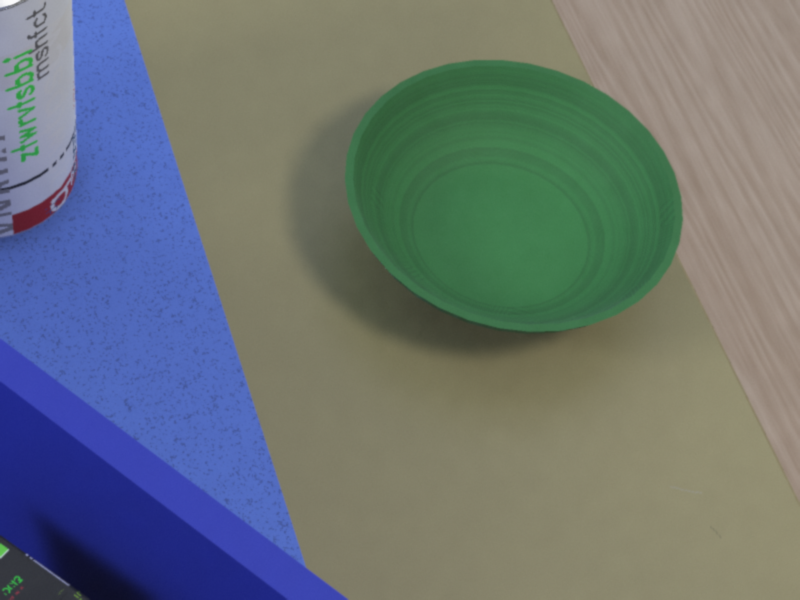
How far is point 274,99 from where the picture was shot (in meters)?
0.644

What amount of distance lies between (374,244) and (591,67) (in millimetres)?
996

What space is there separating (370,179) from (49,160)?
0.378ft

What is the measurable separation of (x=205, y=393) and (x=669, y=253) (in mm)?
171

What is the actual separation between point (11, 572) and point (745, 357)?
3.306 feet

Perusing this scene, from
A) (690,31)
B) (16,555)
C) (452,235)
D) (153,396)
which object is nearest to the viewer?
(16,555)

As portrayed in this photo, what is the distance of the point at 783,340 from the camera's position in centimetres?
138.3

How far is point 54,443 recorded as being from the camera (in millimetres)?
425

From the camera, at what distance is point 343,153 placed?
24.95 inches

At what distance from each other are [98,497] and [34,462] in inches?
0.96

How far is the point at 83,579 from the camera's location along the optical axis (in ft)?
1.579

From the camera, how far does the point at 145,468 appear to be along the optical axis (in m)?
0.412

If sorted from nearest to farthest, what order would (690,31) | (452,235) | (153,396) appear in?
(153,396), (452,235), (690,31)

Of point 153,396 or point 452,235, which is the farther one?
point 452,235

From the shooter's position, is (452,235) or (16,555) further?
(452,235)

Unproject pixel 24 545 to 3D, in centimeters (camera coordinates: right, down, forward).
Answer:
(-11.2, 7.4, 49.4)

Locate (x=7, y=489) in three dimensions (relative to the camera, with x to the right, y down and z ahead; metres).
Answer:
(-0.112, 0.054, 0.471)

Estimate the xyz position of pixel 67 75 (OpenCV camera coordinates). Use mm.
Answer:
(-111, -75, 549)

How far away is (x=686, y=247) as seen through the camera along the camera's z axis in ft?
4.676

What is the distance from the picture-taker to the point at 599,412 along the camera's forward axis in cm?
58.3

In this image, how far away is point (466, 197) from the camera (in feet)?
2.050

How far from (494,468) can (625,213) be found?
0.117 metres

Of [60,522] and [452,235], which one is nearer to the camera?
[60,522]
